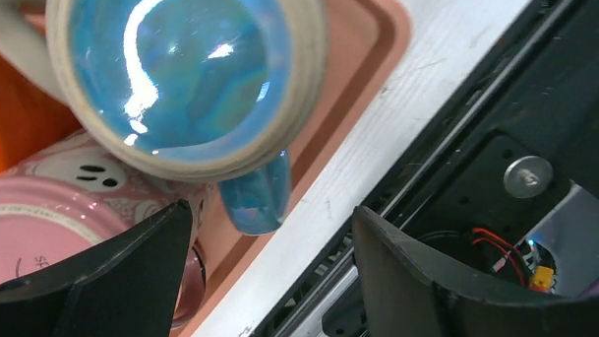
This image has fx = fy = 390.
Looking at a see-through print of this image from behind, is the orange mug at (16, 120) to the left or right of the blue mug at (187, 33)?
right

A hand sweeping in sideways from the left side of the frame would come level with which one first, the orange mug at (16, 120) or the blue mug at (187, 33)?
the orange mug

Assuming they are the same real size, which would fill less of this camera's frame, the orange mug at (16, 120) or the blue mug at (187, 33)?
the orange mug

